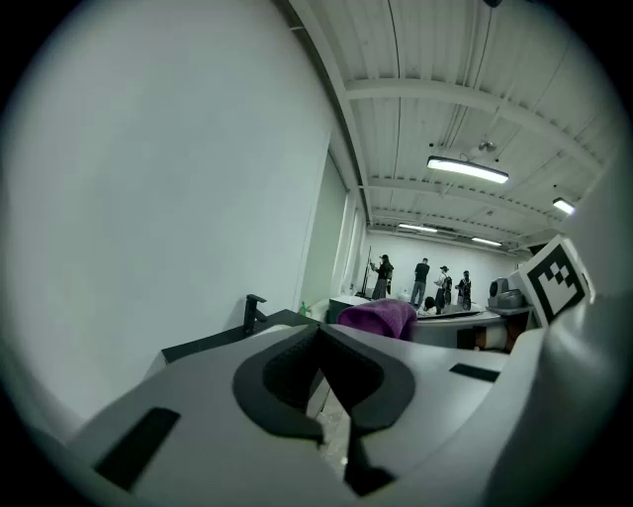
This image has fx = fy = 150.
In terms of distance to the camera, between point <188, 231> and point <232, 250> the larger belongs to point <232, 250>.
Looking at point <382, 203> and the faucet at <255, 313>, the one further back is point <382, 203>.
Measured from the camera, point <406, 149> is 5.9 ft away.
